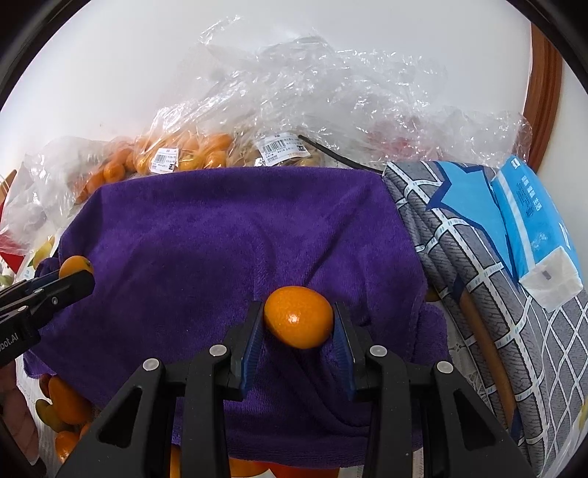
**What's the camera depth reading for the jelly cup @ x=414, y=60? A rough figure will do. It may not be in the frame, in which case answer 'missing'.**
missing

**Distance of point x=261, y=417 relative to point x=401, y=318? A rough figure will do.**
10 centimetres

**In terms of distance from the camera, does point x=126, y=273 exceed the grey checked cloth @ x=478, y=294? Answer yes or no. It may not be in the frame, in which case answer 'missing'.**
yes

